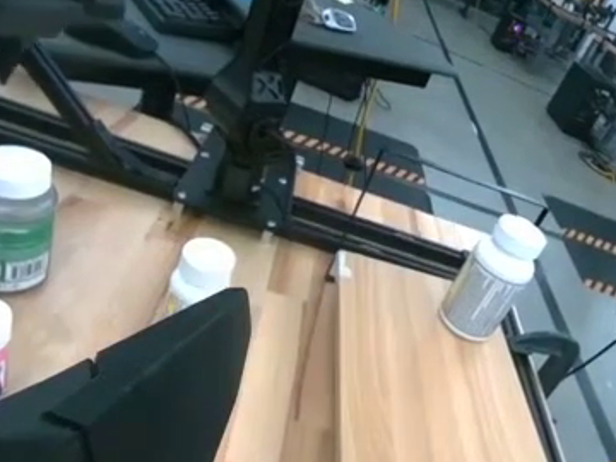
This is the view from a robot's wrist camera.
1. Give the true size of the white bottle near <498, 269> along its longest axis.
Approx. 14.0 cm.
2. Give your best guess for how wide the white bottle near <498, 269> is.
Approx. 6.0 cm.
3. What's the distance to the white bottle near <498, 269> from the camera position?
Approx. 55.2 cm.
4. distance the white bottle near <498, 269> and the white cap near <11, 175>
Approx. 42.4 cm.
